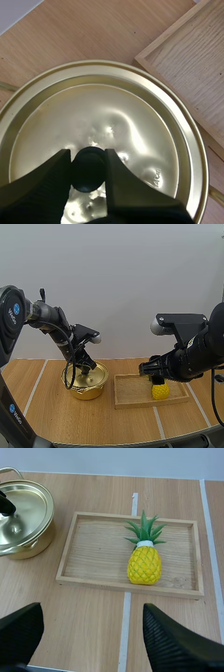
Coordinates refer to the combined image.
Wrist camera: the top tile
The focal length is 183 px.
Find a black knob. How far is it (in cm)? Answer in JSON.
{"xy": [87, 170], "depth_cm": 11.5}
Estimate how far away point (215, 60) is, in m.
0.215
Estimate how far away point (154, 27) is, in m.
0.232
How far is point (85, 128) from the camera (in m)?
0.140
